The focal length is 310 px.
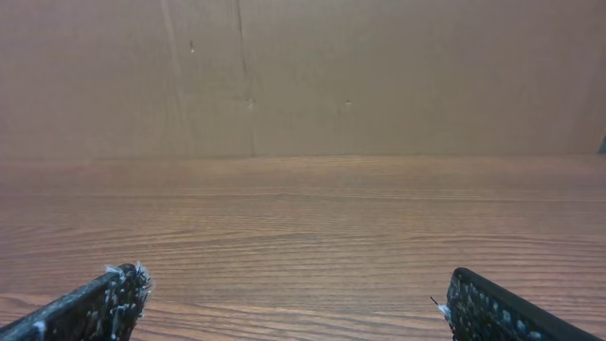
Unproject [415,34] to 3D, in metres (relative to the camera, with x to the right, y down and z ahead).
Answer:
(0.196, -0.229, 0.523)

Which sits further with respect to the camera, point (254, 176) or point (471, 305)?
point (254, 176)

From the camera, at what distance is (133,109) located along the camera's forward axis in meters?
0.64

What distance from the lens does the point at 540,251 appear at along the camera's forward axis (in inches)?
13.75

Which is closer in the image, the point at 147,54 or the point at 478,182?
the point at 478,182

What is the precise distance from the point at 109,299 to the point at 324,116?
1.809 ft

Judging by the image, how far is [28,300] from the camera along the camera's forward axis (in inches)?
12.97

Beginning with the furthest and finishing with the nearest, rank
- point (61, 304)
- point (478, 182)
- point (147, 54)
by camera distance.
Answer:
point (147, 54)
point (478, 182)
point (61, 304)

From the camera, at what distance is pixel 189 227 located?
43.3 centimetres

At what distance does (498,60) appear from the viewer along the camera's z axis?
1.720 ft

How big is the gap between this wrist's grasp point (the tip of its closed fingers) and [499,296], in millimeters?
53

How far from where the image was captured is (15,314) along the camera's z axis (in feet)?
1.03

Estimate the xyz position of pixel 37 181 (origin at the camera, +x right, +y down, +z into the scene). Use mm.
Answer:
(-521, 25, 604)

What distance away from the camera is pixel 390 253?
36.1 cm

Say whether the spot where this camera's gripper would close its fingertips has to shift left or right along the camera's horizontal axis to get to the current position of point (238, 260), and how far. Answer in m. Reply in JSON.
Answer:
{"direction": "left", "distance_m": 0.074}

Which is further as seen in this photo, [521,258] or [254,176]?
[254,176]

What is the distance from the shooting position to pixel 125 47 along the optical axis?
0.59 m

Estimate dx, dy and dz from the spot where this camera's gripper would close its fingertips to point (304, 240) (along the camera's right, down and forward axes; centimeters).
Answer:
(0.6, 5.6, 29.9)

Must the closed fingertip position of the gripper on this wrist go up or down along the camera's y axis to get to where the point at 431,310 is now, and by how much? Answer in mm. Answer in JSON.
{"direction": "down", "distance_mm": 99}

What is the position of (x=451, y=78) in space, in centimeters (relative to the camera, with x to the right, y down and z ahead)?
(26.9, -16.2, 54.6)

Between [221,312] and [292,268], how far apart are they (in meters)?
0.09

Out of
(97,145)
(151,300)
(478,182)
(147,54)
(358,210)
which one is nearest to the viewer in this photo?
(151,300)

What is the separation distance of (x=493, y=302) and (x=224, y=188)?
0.49m

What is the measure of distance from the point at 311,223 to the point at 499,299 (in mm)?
356

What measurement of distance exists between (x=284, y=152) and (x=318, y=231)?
10.48 inches

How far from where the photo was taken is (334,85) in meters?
0.57

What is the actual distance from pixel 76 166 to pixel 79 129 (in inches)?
3.23
